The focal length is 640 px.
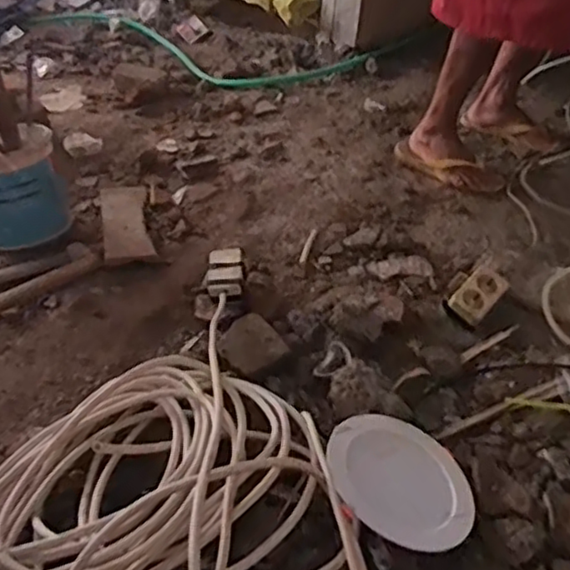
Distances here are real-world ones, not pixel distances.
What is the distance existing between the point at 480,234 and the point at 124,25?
154.6 centimetres

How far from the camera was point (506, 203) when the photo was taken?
1359 mm

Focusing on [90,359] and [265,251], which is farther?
[265,251]

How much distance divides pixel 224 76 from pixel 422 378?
125.9 cm

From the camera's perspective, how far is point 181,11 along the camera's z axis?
7.407 feet

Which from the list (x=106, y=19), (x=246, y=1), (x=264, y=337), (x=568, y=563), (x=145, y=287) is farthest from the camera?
(x=106, y=19)

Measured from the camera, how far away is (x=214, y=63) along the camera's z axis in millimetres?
1988

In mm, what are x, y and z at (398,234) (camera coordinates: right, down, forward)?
(216, -97, 1241)

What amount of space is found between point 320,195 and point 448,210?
0.259 m

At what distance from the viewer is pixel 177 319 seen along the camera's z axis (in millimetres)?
1060

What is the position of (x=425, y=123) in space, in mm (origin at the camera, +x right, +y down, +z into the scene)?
(308, -356, 1420)

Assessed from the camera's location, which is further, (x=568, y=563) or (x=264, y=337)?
(x=264, y=337)

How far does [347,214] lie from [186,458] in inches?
26.39

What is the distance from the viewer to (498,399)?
36.95 inches

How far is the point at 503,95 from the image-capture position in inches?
59.73

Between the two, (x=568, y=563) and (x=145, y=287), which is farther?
(x=145, y=287)

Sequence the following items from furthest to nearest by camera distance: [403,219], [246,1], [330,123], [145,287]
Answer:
[246,1] → [330,123] → [403,219] → [145,287]

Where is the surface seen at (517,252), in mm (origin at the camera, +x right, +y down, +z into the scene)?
(408, -59, 1161)

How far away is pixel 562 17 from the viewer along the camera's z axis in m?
1.124

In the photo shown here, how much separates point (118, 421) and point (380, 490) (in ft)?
1.132

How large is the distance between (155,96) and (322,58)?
20.77 inches

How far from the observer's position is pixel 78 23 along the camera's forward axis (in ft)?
7.200

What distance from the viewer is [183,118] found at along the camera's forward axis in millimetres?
1646
